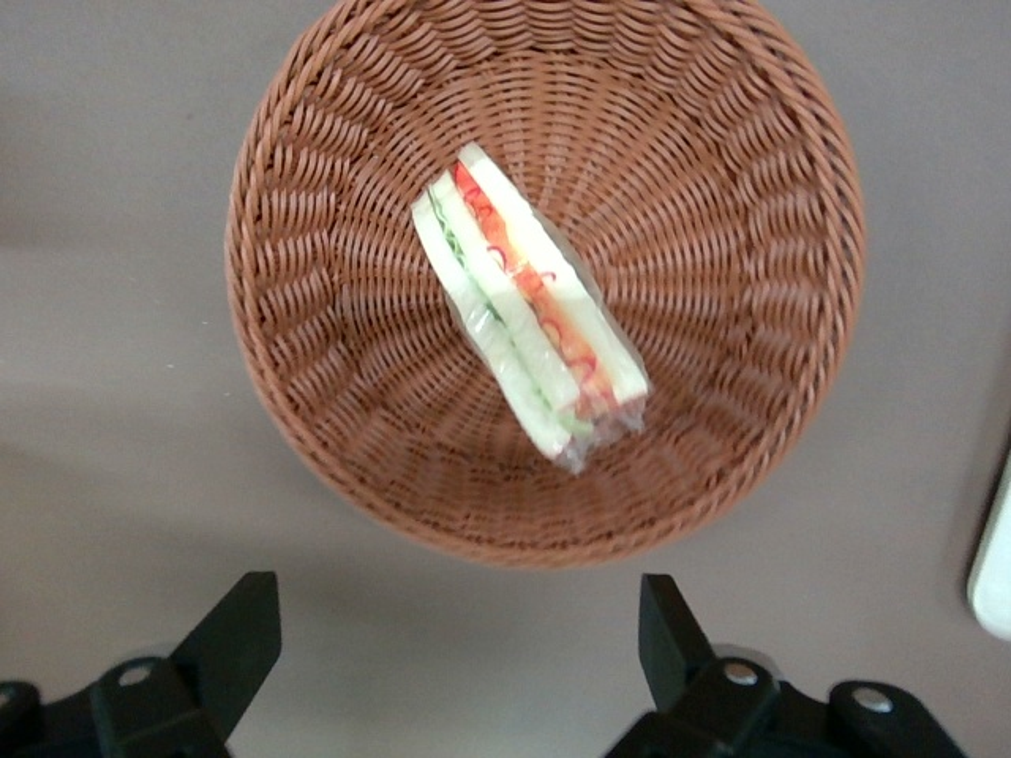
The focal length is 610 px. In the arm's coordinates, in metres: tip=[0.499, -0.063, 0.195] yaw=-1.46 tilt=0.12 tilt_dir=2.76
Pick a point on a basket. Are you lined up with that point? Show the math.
Basket: pixel (318, 397)
Where the gripper would land: (504, 392)
Error right in the picture ≈ -0.097 m
Error up in the picture ≈ 0.004 m
Picture right, in the arm's axes = (cos(yaw), sin(yaw)) = (cos(-1.46), sin(-1.46)) = (0.111, -0.994)
Picture up, in the arm's axes = (-sin(yaw), cos(yaw)) = (0.994, 0.111)
Move = error right · picture right + error up · picture up = -0.097 · (0.111, -0.994) + 0.004 · (0.994, 0.111) = (-0.007, 0.097) m
Target = tip + move = (0.499, -0.063) + (-0.007, 0.097) = (0.492, 0.034) m
Distance to move = √((-0.007)² + 0.097²) = 0.097 m
Lined up (within 0.02 m)? 0.097 ≥ 0.02, so no
